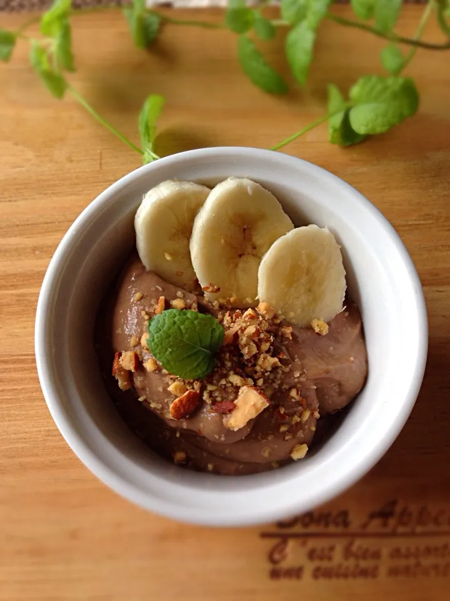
The green mint sprig seen at (185, 342) is roughly 1.7 centimeters across.
Measured across, the white ceramic ramekin seen at (367, 285) comes to 9.5 centimeters.
The longest visible dimension of the chopped almond seen at (247, 407) is 1.2 centimeters.
Looking through the camera, the white ceramic ramekin seen at (367, 285) is about 21.7 centimeters away.
